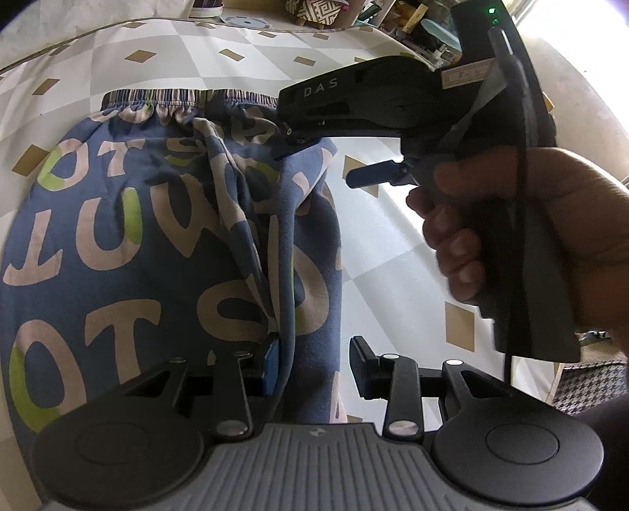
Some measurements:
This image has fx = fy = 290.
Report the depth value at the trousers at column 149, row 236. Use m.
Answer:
Close to 0.179 m.
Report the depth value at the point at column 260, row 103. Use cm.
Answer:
It's 29.4 cm away.
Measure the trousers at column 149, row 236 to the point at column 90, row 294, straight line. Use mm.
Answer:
It comes to 59 mm.
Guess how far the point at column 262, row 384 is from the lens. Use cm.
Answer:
Around 9.2 cm.
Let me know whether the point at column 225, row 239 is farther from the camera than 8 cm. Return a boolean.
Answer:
true
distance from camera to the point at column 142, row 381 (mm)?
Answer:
Somewhere near 76 mm.
